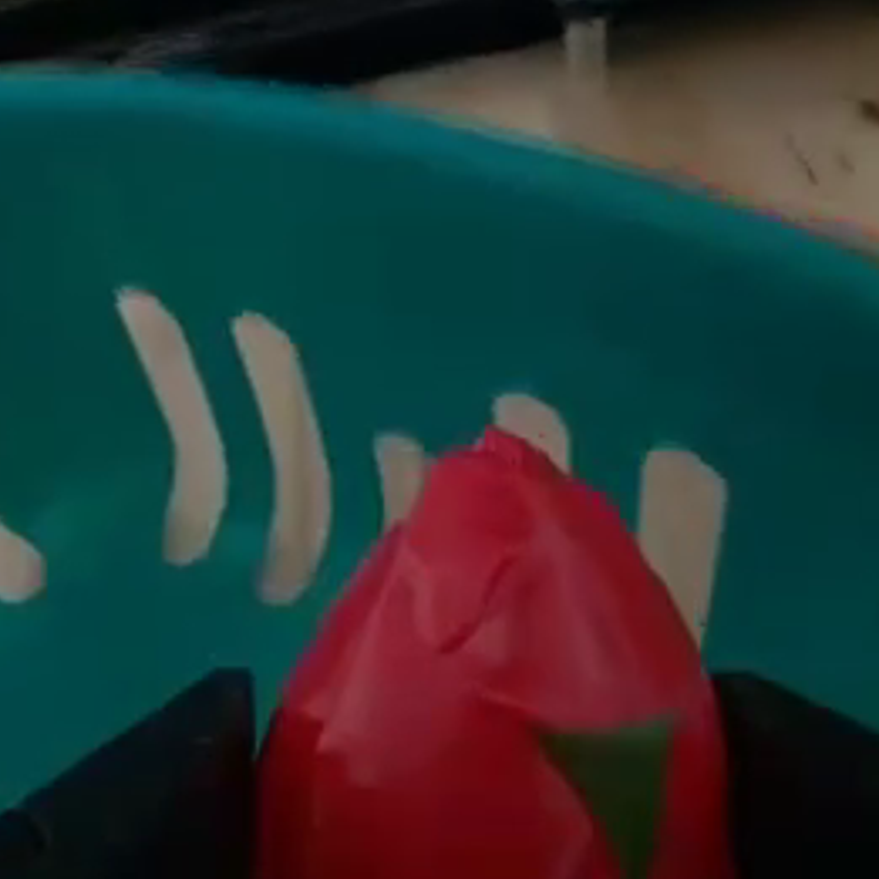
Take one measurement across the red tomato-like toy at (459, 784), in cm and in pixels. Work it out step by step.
True size: about 4.0 cm
Opposite edges: (261, 784), (722, 784)
Size in pixels = 722 - 261 = 461 px
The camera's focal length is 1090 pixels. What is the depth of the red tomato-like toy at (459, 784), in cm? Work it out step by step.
Depth = focal length * true size / size in pixels = 1090 * 4.0 / 461 = 9.5 cm
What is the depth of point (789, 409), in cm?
13.6
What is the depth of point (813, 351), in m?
0.128
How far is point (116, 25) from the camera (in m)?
0.364
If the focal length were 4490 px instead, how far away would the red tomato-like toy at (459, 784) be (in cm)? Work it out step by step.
Depth = focal length * true size / size in pixels = 4490 * 4.0 / 461 = 39.0 cm
